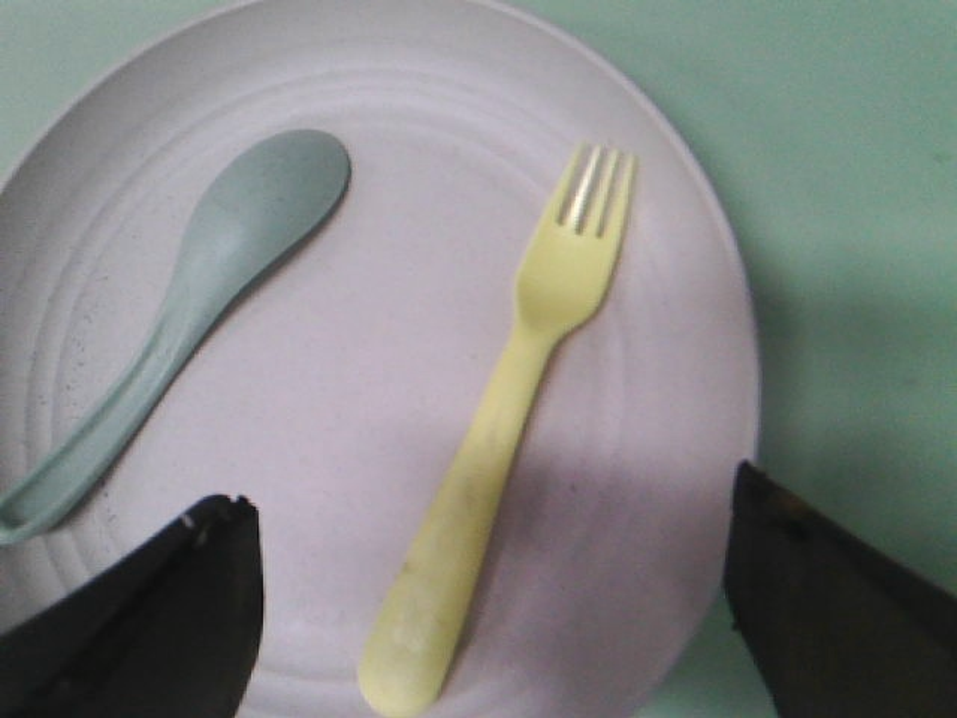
With respect to the fork seen at (565, 269), is the spoon seen at (284, 186) on the right or the left as seen in the photo?

Left

In the image, does the gripper appear to the left of the plate seen at (323, 404)?

No

Toward the plate seen at (323, 404) in the image: is the fork seen at (565, 269) moved up or down?

Down

Down or up in the picture: which way must the plate seen at (323, 404) go to end up at the spoon seen at (284, 186)?

Up

